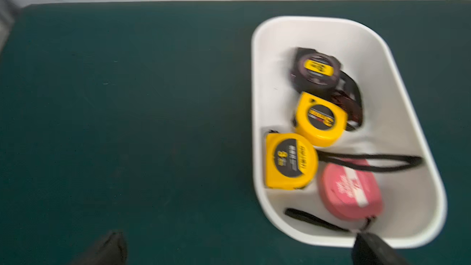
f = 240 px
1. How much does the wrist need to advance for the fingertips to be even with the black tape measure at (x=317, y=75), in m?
Around 0.227 m to go.
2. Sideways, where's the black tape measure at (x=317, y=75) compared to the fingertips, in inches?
I'd say 3.8 in to the right.
